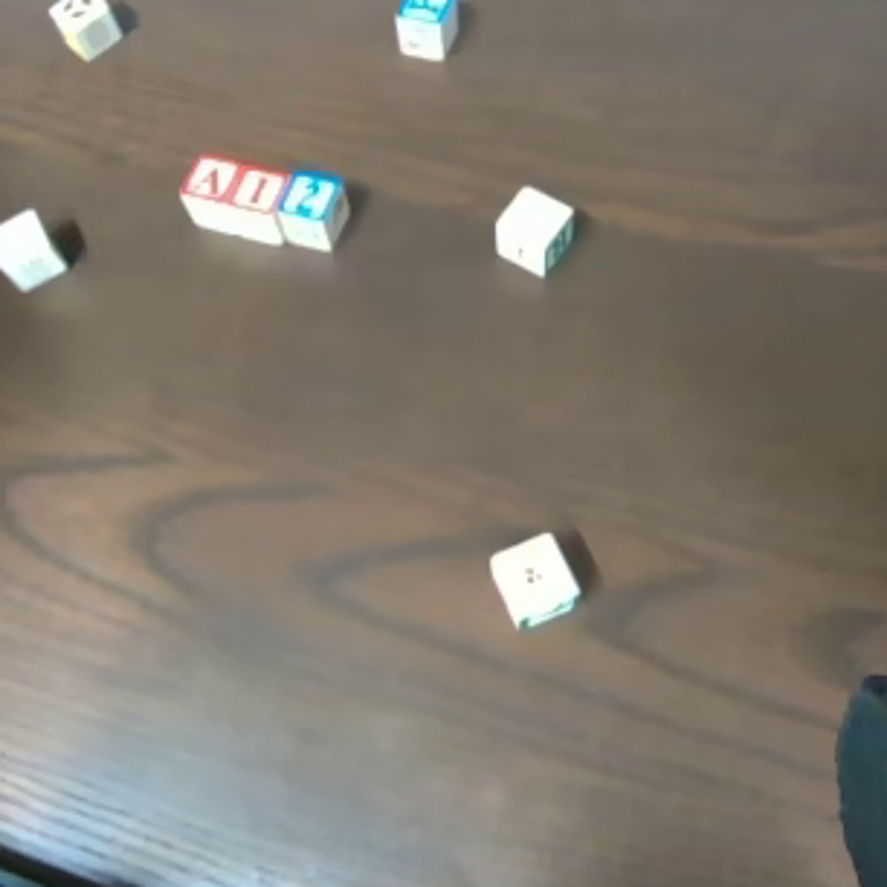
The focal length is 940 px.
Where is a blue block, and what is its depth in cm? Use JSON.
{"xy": [424, 21], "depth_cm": 56.7}
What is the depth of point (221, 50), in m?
0.622
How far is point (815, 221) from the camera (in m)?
0.502
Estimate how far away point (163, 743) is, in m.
0.444
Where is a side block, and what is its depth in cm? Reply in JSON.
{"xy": [537, 230], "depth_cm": 49.1}
